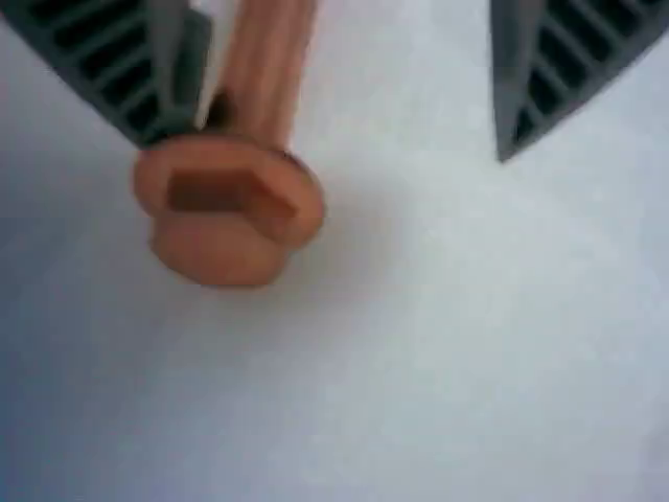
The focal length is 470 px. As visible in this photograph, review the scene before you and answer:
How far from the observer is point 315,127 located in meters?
0.136

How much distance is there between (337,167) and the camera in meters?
0.138

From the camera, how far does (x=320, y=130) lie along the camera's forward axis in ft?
0.445

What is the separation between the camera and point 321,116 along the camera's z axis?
0.442 ft

